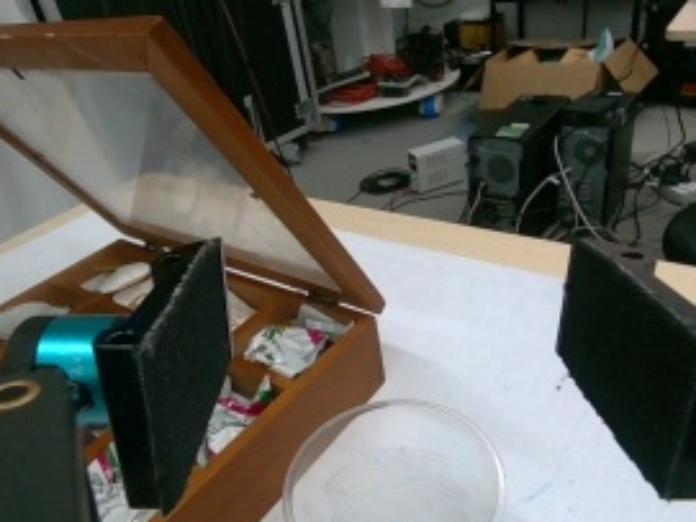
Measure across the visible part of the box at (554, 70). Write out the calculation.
Actual span ~ 67.7 cm
Endpoints: (483, 79), (646, 59)
Span in pixels = sqrt((646 - 483)**2 + (79 - 59)**2) = 164 px
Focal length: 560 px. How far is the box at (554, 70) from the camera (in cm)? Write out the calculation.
Distance = focal length * actual span / span in pixels = 560 * 67.7 / 164 = 231.2 cm
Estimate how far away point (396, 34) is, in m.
3.08
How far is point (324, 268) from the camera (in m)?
0.30
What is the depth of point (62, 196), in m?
1.83
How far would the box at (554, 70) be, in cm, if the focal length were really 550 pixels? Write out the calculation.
Distance = focal length * actual span / span in pixels = 550 * 67.7 / 164 = 227.0 cm
